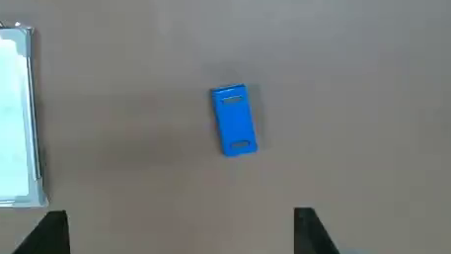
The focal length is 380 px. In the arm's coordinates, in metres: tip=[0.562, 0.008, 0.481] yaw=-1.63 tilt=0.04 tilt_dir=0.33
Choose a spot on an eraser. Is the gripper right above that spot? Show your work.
Eraser: pixel (234, 122)
Where the gripper would land: (205, 87)
Error right in the image ~ 0.044 m
Error up in the image ~ -0.051 m
Image right, in the arm's axes = (cos(yaw), sin(yaw)) = (cos(-1.63), sin(-1.63)) = (-0.059, -0.998)
Image up, in the arm's axes = (-sin(yaw), cos(yaw)) = (0.998, -0.059)
Move = error right * image right + error up * image up = 0.044 * (-0.059, -0.998) + (-0.051) * (0.998, -0.059) = (-0.053, -0.041) m
Goal = tip + move = (0.562, 0.008) + (-0.053, -0.041) = (0.509, -0.033) m
Distance to move = sqrt((-0.053)**2 + (-0.041)**2) = 0.067 m
Lined up (within 0.02 m)? 0.067 >= 0.02, so no
